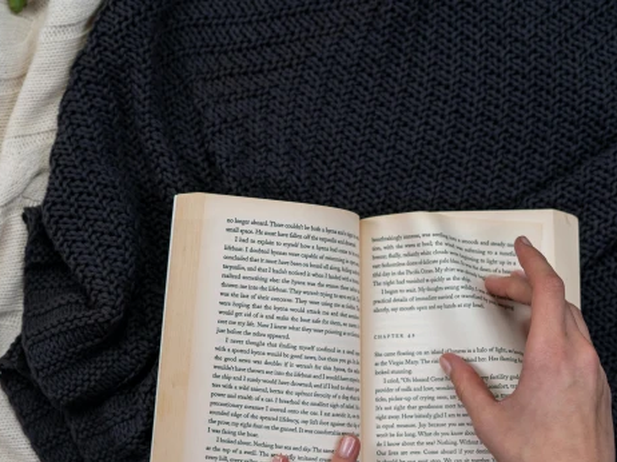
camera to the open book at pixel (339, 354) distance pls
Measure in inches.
About 26.3 inches

